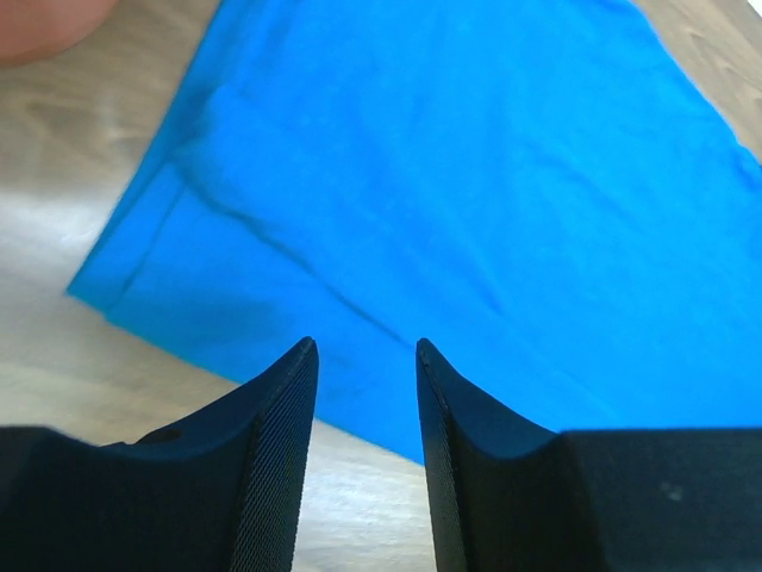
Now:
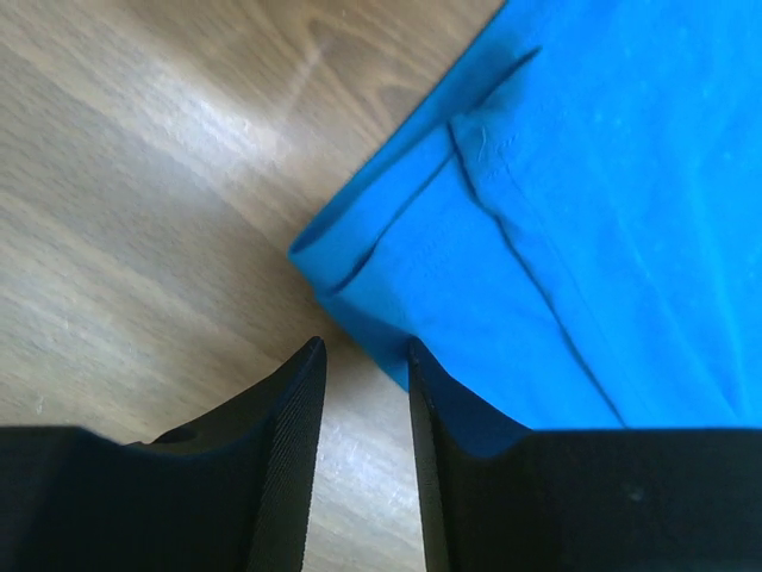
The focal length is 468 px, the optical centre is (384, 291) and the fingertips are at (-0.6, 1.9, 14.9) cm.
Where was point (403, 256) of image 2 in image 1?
[167, 267]
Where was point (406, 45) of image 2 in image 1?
[120, 105]
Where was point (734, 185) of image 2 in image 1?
[432, 142]
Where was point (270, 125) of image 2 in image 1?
[20, 194]
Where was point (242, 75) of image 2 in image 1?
out of view
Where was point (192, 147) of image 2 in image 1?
out of view
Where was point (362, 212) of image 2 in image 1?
[122, 241]
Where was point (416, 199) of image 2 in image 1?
[166, 220]
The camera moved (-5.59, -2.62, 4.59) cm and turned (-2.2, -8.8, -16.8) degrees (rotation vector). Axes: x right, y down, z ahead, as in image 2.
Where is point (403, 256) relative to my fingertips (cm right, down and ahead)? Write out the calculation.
Match in image 1: (167, 267)
Lens distortion: small
With the camera's turn undone = (167, 267) rotated by (2.2, 8.8, 16.8) degrees = (265, 202)
Disparity in x = 265 − 403 = -138 px
Pixels from centre = 265 − 384 = -119 px
Depth = (focal length × move right − pixels from centre × move ahead) ÷ disparity = (468 × (-5.59) − (-119) × 4.59) ÷ (-138) = (-2616.12 − (-546.21)) ÷ (-138) = -2069.91 ÷ (-138) = 15.0 cm
Right of the camera = (x − centre x) × depth ÷ focal length = (403 − 384) × 15.0 ÷ 468 = 0.6 cm
Down from the camera = (y − centre y) × depth ÷ focal length = (256 − 291) × 15.0 ÷ 468 = -1.1 cm
From the fingertips = (right, down, depth) − fingertips = (0.6, -1.1, 15.0) − (-0.6, 1.9, 14.9) = (1.2, -3.0, 0.1) cm
Is that point where the fingertips would close? no
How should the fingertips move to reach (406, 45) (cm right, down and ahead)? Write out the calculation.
Match in image 1: (120, 105)
Lens distortion: small
With the camera's turn undone = (120, 105) rotated by (2.2, 8.8, 16.8) degrees = (266, 41)
Disparity in x = 266 − 406 = -140 px
Pixels from centre = 266 − 384 = -118 px
Depth = (focal length × move right − pixels from centre × move ahead) ÷ disparity = (468 × (-5.59) − (-118) × 4.59) ÷ (-140) = (-2616.12 − (-541.62)) ÷ (-140) = -2074.5 ÷ (-140) = 14.8 cm
Right of the camera = (x − centre x) × depth ÷ focal length = (406 − 384) × 14.8 ÷ 468 = 0.7 cm
Down from the camera = (y − centre y) × depth ÷ focal length = (45 − 291) × 14.8 ÷ 468 = -7.8 cm
From the fingertips = (right, down, depth) − fingertips = (0.7, -7.8, 14.8) − (-0.6, 1.9, 14.9) = (1.3, -9.7, -0.1) cm
Is that point where the fingertips would close? no
